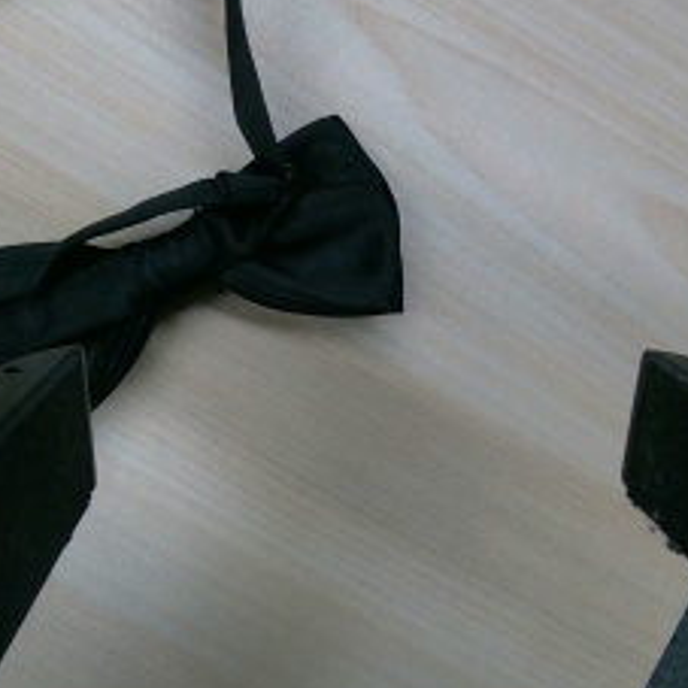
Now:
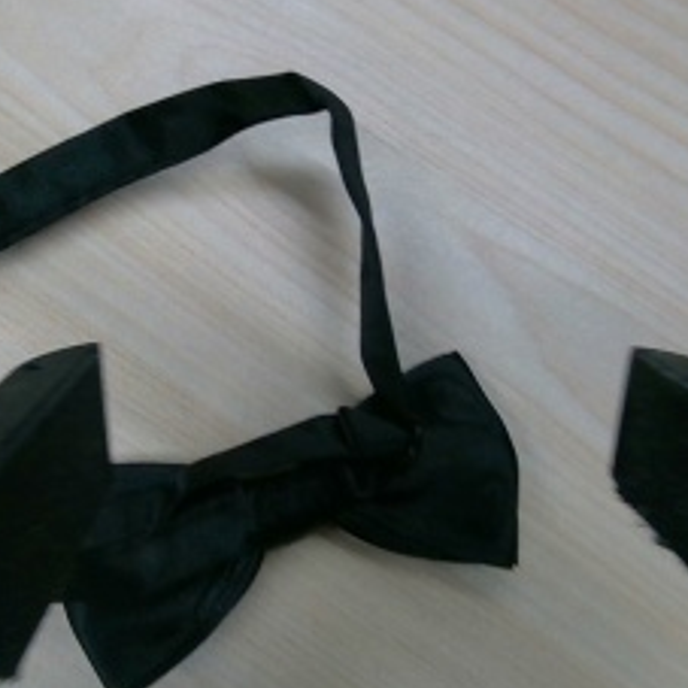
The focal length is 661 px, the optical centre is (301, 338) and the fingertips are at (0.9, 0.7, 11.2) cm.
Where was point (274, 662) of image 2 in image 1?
[177, 435]
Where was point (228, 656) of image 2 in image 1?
[130, 431]
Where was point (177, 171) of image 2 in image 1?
out of view
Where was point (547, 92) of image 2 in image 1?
out of view
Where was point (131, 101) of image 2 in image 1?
out of view
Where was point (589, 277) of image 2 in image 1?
[470, 39]
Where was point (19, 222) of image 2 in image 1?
out of view
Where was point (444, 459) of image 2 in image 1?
[324, 217]
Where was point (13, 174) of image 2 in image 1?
out of view
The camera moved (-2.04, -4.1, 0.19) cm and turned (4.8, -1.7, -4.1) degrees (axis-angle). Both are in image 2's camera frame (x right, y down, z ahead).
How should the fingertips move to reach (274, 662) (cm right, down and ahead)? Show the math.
Match in image 1: (177, 435)
Lens distortion: small
Corrected for the turn = (177, 435) rotated by (-4.8, 1.7, 4.1) degrees = (187, 483)
Disparity in y = 483 - 662 = -179 px
Pixels from centre = 483 - 338 = 145 px
Depth = (focal length · move down - pixels from centre · move ahead) / disparity = (661 · (-4.1) - 145 · 0.19) / (-179) = (-2710.1 - 27.55) / (-179) = -2737.65 / (-179) = 15.3 cm
Right of the camera = (x - centre x) · depth / focal length = (274 - 301) · 15.3 / 661 = -0.6 cm
Down from the camera = (y - centre y) · depth / focal length = (662 - 338) · 15.3 / 661 = 7.5 cm
Offset = (right, down, depth) - fingertips = (-0.6, 7.5, 15.3) - (0.9, 0.7, 11.2) = (-1.5, 6.8, 4.1) cm
Would closing now pinch that exact spot? no
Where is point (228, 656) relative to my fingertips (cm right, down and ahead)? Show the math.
Match in image 1: (130, 431)
Lens distortion: small
Corrected for the turn = (130, 431) rotated by (-4.8, 1.7, 4.1) degrees = (140, 475)
Disparity in y = 475 - 656 = -181 px
Pixels from centre = 475 - 338 = 137 px
Depth = (focal length · move down - pixels from centre · move ahead) / disparity = (661 · (-4.1) - 137 · 0.19) / (-181) = (-2710.1 - 26.03) / (-181) = -2736.13 / (-181) = 15.1 cm
Right of the camera = (x - centre x) · depth / focal length = (228 - 301) · 15.1 / 661 = -1.7 cm
Down from the camera = (y - centre y) · depth / focal length = (656 - 338) · 15.1 / 661 = 7.3 cm
Offset = (right, down, depth) - fingertips = (-1.7, 7.3, 15.1) - (0.9, 0.7, 11.2) = (-2.6, 6.6, 3.9) cm
Would closing now pinch that exact spot? no
